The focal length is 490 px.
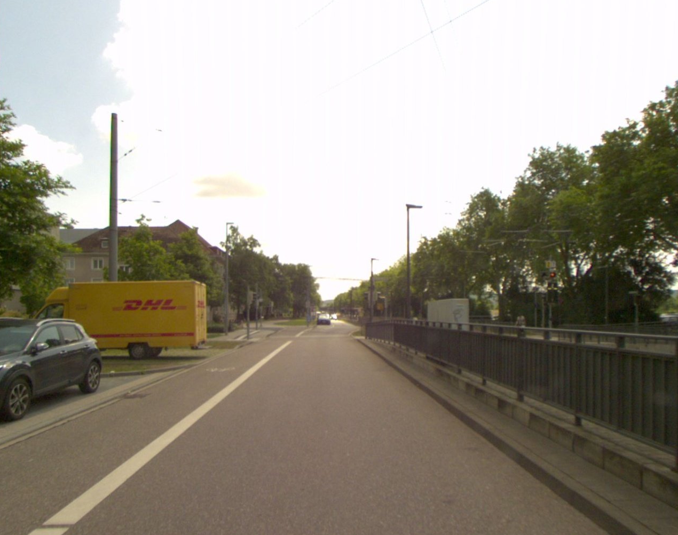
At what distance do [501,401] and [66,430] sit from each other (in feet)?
21.6

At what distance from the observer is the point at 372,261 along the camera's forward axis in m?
28.8

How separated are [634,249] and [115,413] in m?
39.3

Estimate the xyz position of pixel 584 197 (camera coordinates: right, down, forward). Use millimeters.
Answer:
(19305, -5331, 40184)

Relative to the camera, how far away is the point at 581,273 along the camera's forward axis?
49844 mm

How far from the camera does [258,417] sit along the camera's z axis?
765 cm

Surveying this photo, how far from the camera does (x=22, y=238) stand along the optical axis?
1342cm

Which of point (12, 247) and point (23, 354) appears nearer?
point (23, 354)

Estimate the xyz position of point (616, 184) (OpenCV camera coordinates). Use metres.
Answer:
(19.95, -5.75, 36.96)

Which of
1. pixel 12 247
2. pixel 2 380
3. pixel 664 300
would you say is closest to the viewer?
pixel 2 380

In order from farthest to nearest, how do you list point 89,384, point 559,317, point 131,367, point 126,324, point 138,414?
point 559,317, point 126,324, point 131,367, point 89,384, point 138,414

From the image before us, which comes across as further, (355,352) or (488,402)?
(355,352)

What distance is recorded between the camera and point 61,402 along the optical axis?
9046mm

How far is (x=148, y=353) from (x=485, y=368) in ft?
41.9

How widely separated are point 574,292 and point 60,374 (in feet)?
170

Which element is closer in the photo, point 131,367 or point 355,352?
point 131,367

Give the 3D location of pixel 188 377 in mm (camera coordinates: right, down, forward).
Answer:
(-4192, 3089, 13086)

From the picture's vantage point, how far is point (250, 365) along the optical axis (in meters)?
15.9

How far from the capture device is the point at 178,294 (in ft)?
55.3

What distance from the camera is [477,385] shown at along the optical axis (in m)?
7.85

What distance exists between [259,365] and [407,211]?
6.90m

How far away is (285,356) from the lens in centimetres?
1891

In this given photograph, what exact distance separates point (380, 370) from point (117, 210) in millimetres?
16385
